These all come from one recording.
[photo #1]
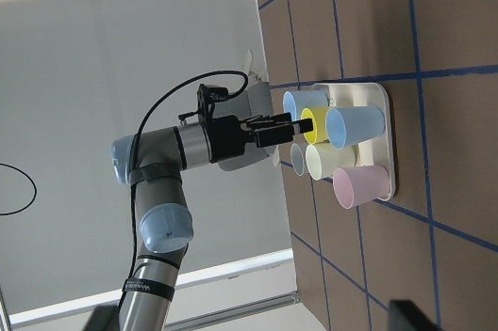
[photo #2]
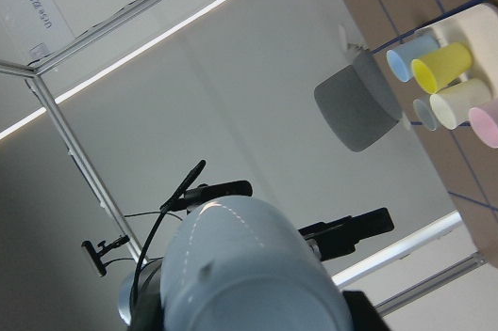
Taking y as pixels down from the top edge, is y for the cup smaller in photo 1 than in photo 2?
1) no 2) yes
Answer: 1)
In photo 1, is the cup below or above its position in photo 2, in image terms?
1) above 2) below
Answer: 2)
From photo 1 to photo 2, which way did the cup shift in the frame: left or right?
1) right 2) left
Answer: 1)
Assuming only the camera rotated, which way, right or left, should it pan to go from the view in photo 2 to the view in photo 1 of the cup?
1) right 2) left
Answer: 1)
